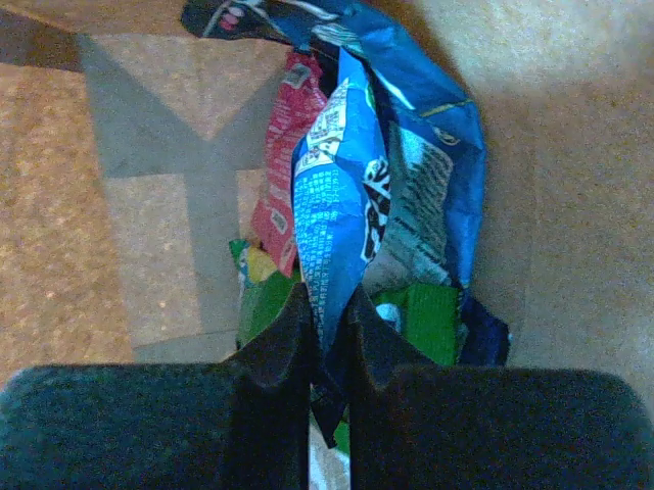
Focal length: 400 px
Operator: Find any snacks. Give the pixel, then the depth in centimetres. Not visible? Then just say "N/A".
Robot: (353, 184), 12.3 centimetres
